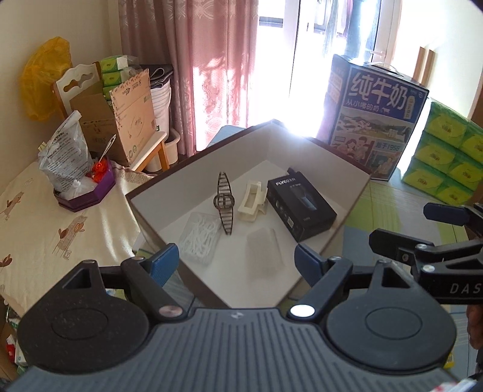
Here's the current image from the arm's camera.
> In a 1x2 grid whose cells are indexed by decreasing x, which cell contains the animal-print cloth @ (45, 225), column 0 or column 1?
column 1
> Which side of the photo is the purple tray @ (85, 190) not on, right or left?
right
